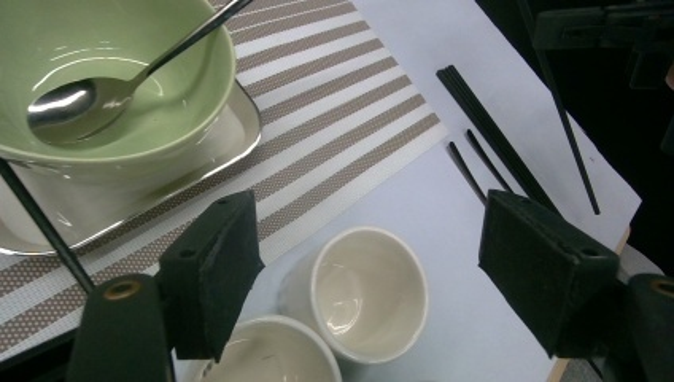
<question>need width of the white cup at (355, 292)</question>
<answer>Roughly 6.2 cm.</answer>
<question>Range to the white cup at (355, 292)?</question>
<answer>Roughly 22.2 cm.</answer>
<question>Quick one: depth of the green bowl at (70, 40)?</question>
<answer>Roughly 18.9 cm.</answer>
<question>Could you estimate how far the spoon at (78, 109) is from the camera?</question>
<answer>Roughly 17.1 cm.</answer>
